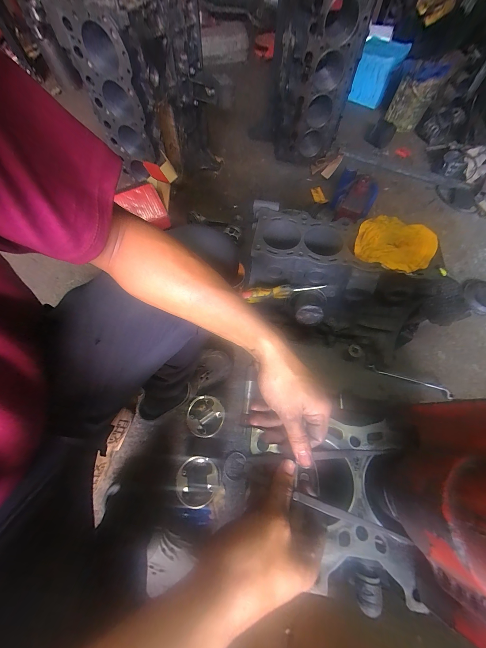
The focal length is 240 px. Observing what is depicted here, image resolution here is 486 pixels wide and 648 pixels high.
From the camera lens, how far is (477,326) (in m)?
0.712

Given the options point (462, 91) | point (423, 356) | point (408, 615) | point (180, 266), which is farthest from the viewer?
point (462, 91)

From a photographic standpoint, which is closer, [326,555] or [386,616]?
[326,555]

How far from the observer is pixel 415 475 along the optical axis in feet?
0.692

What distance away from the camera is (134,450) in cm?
59.5

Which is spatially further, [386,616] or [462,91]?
[462,91]

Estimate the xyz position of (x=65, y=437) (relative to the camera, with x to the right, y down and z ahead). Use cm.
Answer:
(-23.7, 15.1, 31.6)

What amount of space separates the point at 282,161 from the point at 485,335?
0.973 meters

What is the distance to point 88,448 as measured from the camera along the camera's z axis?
354mm

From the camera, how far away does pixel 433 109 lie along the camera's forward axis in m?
1.089

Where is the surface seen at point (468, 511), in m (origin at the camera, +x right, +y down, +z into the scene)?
(0.151, 0.126, 0.158)

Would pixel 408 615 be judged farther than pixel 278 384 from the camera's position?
Yes

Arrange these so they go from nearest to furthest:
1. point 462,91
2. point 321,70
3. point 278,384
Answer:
point 278,384 < point 321,70 < point 462,91

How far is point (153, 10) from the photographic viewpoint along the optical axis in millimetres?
665

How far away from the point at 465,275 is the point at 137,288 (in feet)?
3.376

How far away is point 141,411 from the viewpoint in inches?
22.84

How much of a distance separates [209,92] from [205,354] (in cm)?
88.2

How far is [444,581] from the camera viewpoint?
0.627 ft

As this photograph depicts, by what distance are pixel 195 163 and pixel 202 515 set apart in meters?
1.250

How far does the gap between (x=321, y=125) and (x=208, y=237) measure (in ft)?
2.956

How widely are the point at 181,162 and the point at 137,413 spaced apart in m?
0.949

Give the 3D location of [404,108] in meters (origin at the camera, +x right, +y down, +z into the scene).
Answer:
(0.693, -0.926, 1.020)

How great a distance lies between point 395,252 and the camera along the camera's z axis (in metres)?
0.498
